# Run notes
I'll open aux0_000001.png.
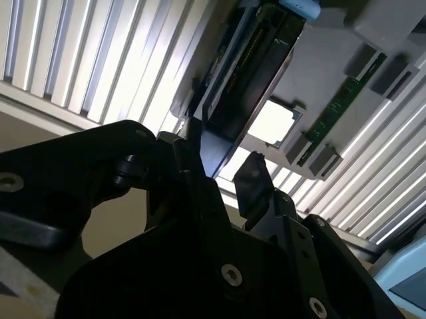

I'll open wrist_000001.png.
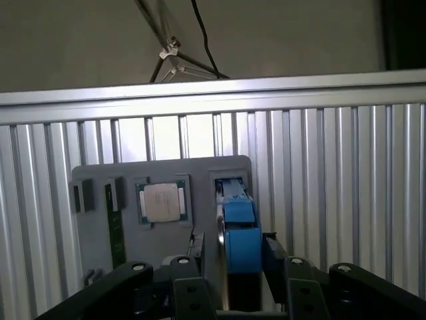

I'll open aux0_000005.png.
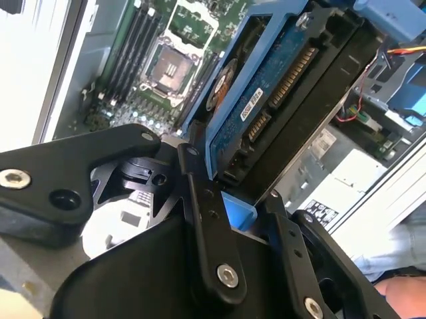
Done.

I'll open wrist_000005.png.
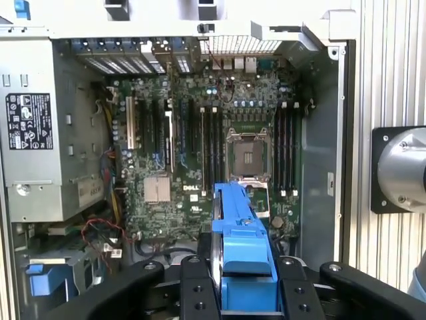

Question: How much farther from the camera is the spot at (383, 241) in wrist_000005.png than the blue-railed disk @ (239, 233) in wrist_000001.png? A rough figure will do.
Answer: 0.35 m

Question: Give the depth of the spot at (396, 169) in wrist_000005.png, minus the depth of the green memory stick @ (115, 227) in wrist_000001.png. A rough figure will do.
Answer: 0.16 m

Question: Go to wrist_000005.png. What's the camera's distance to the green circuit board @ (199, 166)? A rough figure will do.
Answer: 0.46 m

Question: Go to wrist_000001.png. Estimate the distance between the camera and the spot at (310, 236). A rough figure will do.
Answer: 0.31 m

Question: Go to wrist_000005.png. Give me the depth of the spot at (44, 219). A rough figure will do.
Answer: 0.31 m

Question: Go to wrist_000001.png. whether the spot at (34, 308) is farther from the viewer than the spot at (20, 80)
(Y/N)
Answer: N

